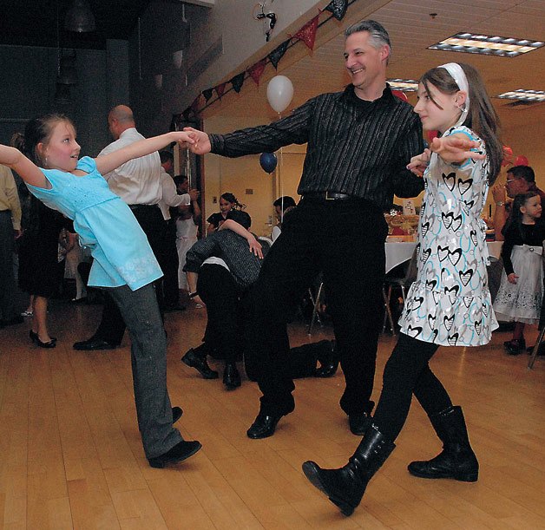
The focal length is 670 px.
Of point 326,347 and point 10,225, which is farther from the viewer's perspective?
point 10,225

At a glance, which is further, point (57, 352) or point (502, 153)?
point (57, 352)

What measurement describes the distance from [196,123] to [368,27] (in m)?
8.17

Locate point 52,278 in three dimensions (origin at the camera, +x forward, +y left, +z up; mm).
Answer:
(4844, 1594, -94)

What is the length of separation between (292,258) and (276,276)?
87mm

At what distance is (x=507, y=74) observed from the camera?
27.3 ft

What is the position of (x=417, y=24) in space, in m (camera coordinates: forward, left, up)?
(6.15, -1.34, 2.21)

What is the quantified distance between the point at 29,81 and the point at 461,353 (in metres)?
12.2

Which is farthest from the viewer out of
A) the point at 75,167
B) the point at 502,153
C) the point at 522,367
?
the point at 522,367

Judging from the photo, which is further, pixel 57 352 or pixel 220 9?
pixel 220 9

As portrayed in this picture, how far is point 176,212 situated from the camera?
7609mm

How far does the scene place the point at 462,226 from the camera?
75.5 inches

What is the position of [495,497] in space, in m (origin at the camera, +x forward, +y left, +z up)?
(2.02, -0.67, -0.70)

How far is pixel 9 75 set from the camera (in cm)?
1379

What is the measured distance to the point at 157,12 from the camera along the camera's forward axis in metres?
11.5

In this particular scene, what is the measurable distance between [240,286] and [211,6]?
6.43m

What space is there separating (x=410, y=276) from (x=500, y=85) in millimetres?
5190

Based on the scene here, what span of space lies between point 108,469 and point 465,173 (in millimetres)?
1536

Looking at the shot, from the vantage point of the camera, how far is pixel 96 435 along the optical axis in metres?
2.71

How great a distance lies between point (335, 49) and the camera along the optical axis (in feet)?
22.3

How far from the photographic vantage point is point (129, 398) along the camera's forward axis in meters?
3.29

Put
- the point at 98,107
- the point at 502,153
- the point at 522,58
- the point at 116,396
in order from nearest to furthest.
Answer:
the point at 502,153 < the point at 116,396 < the point at 522,58 < the point at 98,107

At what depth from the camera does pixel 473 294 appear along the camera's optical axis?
1941 mm
